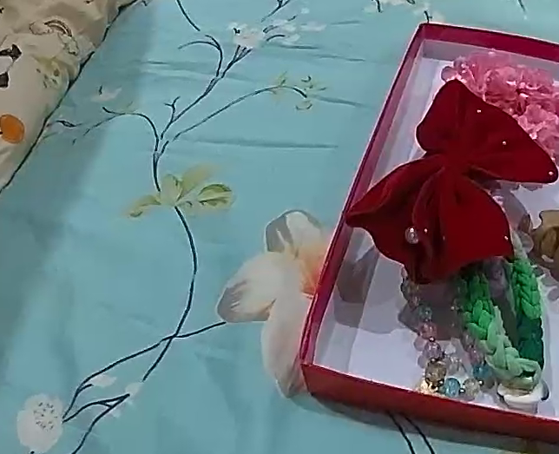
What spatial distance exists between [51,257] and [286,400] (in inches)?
7.31

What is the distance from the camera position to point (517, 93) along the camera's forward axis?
0.975 ft

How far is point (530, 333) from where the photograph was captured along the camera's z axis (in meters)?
0.212

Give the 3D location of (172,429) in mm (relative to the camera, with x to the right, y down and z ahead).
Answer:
(-49, 87, 221)

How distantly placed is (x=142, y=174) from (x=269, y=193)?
9.3 centimetres

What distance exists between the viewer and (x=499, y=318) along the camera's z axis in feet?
0.707

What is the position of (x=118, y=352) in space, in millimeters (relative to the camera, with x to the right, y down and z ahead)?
(-83, 60, 258)

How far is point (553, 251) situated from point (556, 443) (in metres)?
0.096

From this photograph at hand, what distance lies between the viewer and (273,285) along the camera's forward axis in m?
0.266

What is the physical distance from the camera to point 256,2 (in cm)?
45.4

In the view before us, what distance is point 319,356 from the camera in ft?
0.763

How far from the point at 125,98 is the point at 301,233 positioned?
0.736 ft

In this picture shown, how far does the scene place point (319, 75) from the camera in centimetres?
39.1

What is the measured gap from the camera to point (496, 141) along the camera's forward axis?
0.866ft

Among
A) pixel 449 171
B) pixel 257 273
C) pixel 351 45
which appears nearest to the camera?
pixel 449 171

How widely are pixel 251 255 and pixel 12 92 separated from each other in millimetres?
279

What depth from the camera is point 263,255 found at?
0.923 ft

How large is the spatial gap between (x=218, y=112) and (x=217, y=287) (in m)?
0.157

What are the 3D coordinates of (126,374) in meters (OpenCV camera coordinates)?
(-0.076, 0.069, 0.247)

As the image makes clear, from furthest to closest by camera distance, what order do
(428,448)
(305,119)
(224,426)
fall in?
(305,119) > (224,426) > (428,448)

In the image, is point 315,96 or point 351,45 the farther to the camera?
point 351,45

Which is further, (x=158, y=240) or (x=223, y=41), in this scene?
(x=223, y=41)
